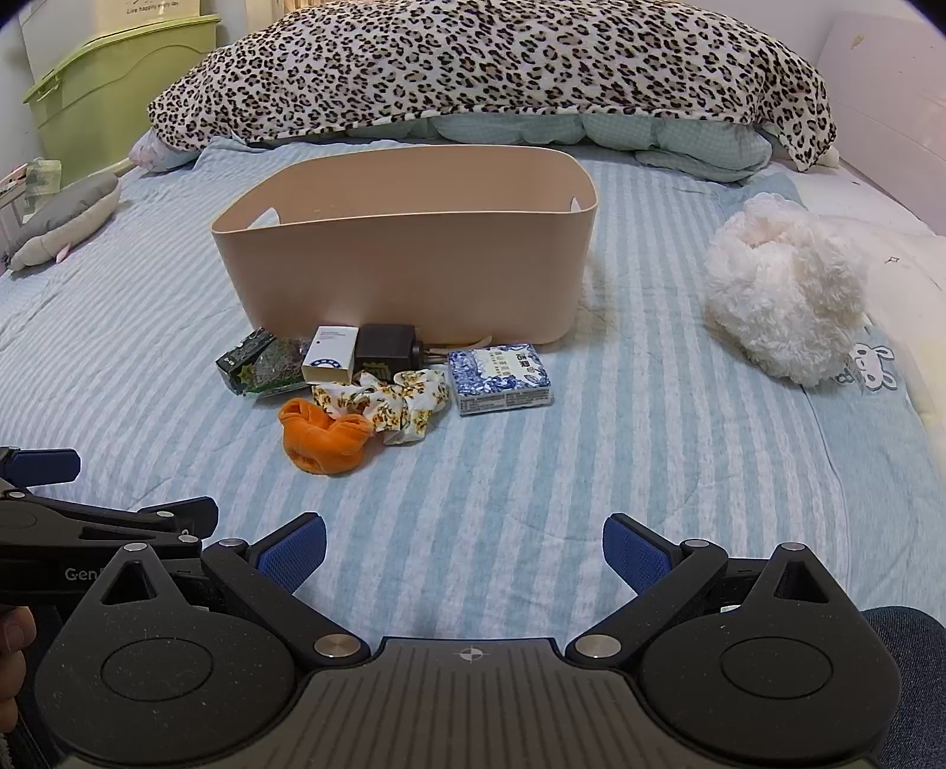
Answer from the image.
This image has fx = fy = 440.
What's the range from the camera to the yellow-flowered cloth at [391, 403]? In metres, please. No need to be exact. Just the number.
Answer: 0.27
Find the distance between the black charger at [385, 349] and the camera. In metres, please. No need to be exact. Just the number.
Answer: 0.30
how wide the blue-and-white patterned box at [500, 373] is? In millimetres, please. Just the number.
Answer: 65
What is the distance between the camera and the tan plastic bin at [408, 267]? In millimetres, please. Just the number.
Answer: 276
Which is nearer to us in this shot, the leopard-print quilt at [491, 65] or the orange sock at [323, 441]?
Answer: orange sock
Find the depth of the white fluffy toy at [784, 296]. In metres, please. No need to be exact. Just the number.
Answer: 0.28
